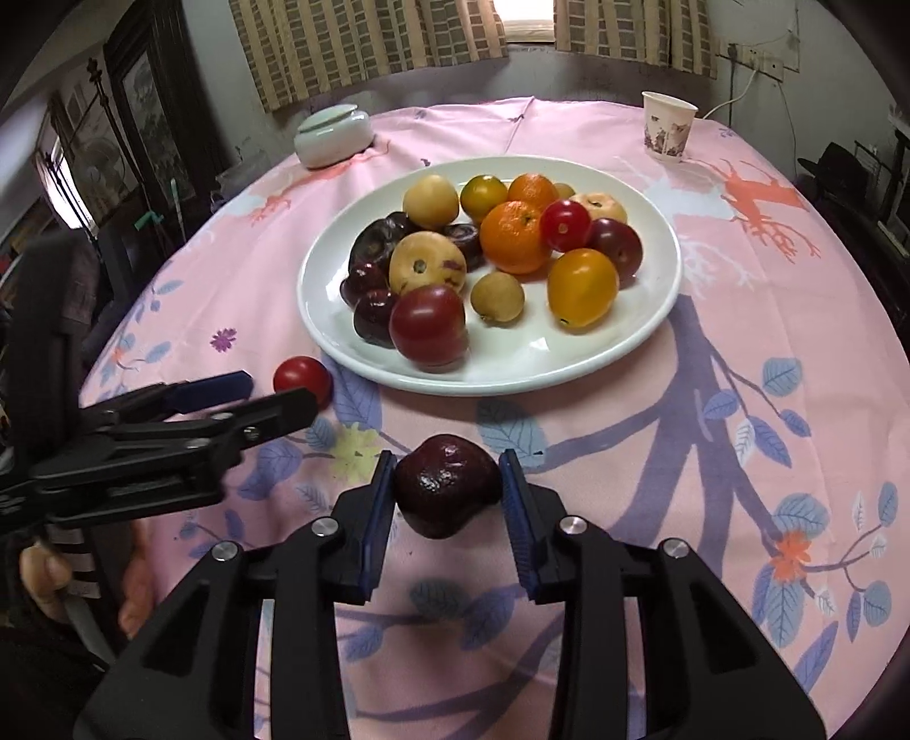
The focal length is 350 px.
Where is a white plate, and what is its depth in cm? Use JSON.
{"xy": [654, 318], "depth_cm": 14.3}
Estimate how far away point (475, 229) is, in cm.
22.3
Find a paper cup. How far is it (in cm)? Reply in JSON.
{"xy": [669, 127], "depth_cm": 27.6}
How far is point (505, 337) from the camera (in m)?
0.19
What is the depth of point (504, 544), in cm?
13.2
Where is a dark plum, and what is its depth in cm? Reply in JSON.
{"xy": [447, 484], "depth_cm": 10.3}
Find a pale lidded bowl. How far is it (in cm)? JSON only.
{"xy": [334, 135], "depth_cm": 43.5}
